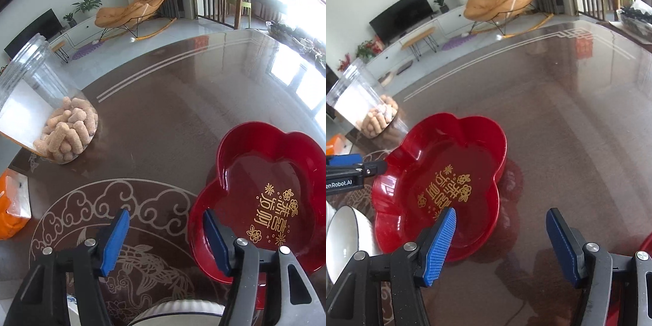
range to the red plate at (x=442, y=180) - 21.2 centimeters
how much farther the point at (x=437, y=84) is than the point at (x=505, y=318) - 23.9 centimeters
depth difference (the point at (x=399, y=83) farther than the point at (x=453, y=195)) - 165.2 centimeters
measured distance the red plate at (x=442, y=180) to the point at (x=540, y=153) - 11.7 centimeters
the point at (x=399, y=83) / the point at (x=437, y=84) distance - 194.2 centimeters
